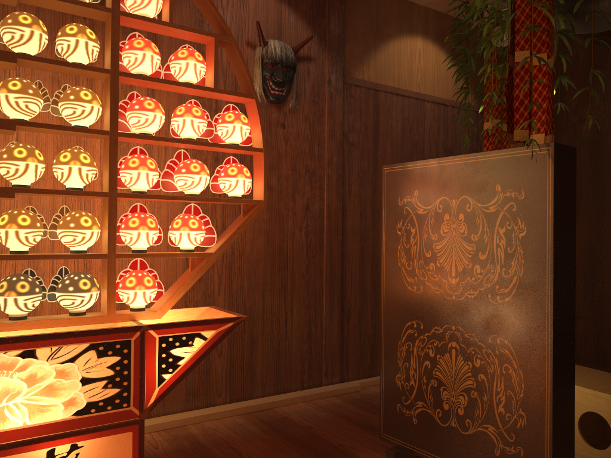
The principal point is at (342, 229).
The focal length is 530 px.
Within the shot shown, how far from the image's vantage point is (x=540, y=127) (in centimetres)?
183

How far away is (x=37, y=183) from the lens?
90.6 inches

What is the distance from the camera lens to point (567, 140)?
4.08 metres

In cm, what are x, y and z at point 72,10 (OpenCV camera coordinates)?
(-96, -78, 187)

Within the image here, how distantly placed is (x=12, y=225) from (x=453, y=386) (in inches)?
64.5

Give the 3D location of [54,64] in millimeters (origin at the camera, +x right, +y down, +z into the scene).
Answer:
(-975, -559, 1787)

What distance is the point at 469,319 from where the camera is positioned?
1.95m

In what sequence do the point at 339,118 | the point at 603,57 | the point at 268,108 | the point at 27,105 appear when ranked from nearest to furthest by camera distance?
the point at 27,105 < the point at 268,108 < the point at 339,118 < the point at 603,57

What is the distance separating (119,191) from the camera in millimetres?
2497

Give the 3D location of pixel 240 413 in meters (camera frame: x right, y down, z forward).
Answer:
(-0.53, 0.96, 2.74)

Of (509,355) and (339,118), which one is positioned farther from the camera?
(339,118)

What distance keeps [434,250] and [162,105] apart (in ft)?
5.02

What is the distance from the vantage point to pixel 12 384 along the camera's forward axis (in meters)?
1.61

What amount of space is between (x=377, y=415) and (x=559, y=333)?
1.32 meters

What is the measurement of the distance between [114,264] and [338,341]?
1.64 metres

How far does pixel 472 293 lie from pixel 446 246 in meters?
0.21

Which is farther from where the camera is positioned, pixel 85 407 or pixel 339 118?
pixel 339 118

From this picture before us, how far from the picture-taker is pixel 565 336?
1754mm

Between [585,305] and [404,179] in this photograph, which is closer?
[404,179]

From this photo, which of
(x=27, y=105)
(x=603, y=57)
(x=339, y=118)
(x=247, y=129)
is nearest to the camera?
(x=27, y=105)

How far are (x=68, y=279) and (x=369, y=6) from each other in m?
2.49

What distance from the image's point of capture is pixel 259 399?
2.88 m

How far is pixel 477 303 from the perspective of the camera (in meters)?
1.93
